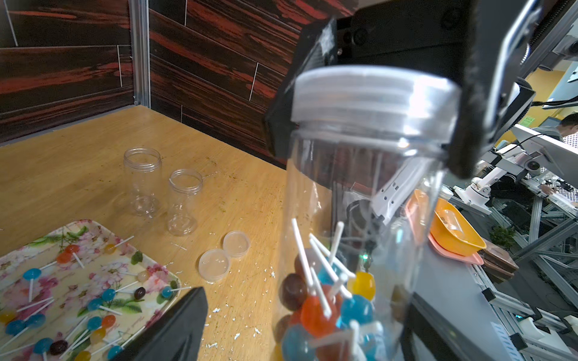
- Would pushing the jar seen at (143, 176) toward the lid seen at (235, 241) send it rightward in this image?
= yes
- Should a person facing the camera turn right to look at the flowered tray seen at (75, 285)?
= yes
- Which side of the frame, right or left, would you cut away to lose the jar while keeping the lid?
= left
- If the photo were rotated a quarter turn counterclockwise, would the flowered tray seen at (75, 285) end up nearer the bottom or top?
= bottom
